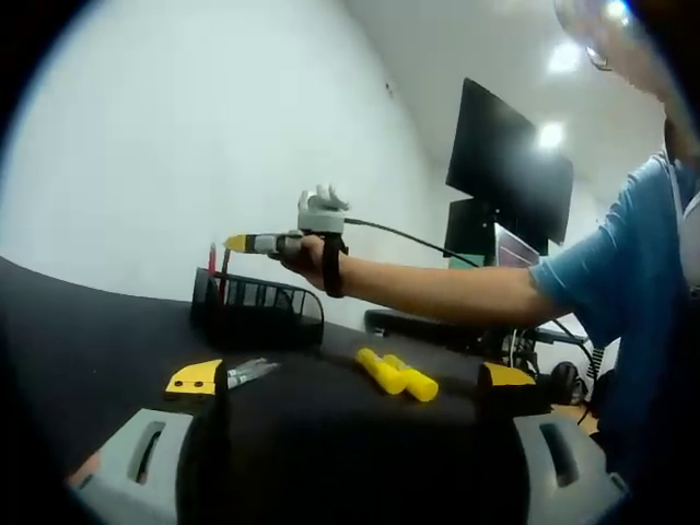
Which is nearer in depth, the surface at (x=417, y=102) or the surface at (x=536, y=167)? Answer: the surface at (x=536, y=167)
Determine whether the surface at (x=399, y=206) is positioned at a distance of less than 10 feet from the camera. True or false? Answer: true
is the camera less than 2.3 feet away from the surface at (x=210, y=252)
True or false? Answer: true
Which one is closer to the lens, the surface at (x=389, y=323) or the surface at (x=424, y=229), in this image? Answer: the surface at (x=389, y=323)
